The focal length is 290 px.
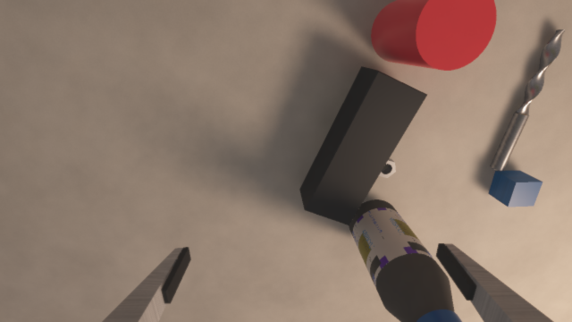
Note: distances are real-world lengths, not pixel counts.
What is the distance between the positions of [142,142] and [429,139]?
250 mm

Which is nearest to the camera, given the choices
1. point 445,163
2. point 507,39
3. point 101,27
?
point 101,27

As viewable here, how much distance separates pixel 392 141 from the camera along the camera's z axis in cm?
21.4

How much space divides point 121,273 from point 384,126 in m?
0.288

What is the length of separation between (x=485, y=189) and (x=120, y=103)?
1.114 feet

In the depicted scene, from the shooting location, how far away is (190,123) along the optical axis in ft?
0.777

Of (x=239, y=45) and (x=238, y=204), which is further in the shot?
(x=238, y=204)

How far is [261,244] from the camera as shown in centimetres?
28.8

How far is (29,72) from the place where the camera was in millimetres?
214

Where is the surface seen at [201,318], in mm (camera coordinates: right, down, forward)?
(-95, 177, 322)

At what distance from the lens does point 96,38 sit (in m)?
0.209

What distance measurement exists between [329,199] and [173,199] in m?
0.141

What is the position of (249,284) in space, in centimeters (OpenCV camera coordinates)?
(-3.9, 13.3, 30.7)

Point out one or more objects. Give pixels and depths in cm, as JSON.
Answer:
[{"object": "nut", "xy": [389, 169], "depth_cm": 26.1}, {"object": "cylinder", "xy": [433, 32], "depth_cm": 15.5}, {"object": "bottle", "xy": [401, 266], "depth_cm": 19.9}, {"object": "block", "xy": [515, 188], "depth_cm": 25.3}]

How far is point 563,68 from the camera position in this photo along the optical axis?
0.786ft

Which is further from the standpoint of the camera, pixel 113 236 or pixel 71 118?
pixel 113 236

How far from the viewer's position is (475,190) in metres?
0.280

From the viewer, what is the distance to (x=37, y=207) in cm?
25.6
